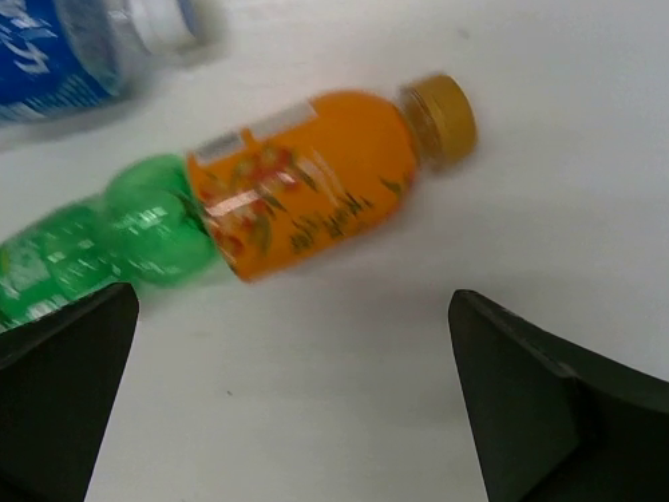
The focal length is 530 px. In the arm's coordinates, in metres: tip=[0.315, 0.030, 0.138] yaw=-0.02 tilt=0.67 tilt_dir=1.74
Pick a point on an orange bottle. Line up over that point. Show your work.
Orange bottle: at (313, 189)
Where the gripper would land: (322, 248)
Gap right in the picture ≈ -0.002 m
Gap up in the picture ≈ 0.025 m
Picture right, in the arm's axes = (cos(yaw), sin(yaw)) = (cos(-0.02), sin(-0.02)) = (1.000, -0.020)
Picture up, in the arm's axes = (-sin(yaw), cos(yaw)) = (0.020, 1.000)
Move = gap right * picture right + gap up * picture up = -0.002 * (1.000, -0.020) + 0.025 * (0.020, 1.000) = (-0.002, 0.025) m
Target = tip + move = (0.315, 0.030) + (-0.002, 0.025) = (0.313, 0.055) m
Distance to move = sqrt((-0.002)^2 + 0.025^2) = 0.025 m
Lined up before the move (within 0.02 m)? 0.025 >= 0.02, so no
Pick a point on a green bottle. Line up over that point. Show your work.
Green bottle: at (86, 251)
Where the gripper would land: (322, 248)
Gap right in the picture ≈ -0.107 m
Gap up in the picture ≈ -0.007 m
Picture right, in the arm's axes = (cos(yaw), sin(yaw)) = (cos(-0.02), sin(-0.02)) = (1.000, -0.020)
Picture up, in the arm's axes = (-sin(yaw), cos(yaw)) = (0.020, 1.000)
Move = gap right * picture right + gap up * picture up = -0.107 * (1.000, -0.020) + (-0.007) * (0.020, 1.000) = (-0.107, -0.005) m
Target = tip + move = (0.315, 0.030) + (-0.107, -0.005) = (0.208, 0.025) m
Distance to move = sqrt((-0.107)^2 + (-0.005)^2) = 0.107 m
Lined up before the move (within 0.02 m)? 0.107 >= 0.02, so no
